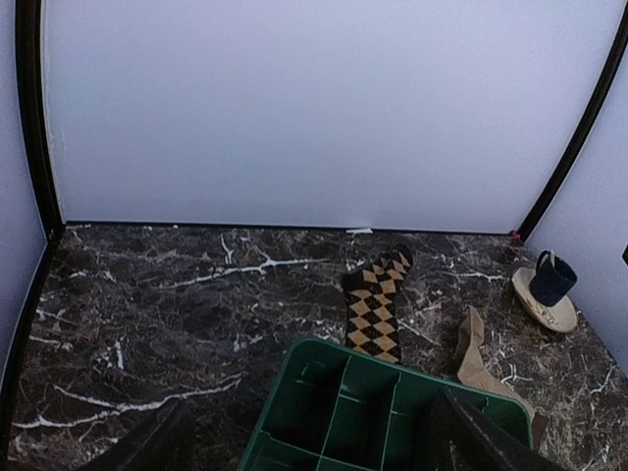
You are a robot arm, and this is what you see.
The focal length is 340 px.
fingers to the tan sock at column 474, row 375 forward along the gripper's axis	233 millimetres
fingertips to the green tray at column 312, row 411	299 millimetres
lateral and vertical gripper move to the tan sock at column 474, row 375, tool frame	right by 236 millimetres, down by 260 millimetres
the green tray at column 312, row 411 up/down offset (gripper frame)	down by 240 millimetres
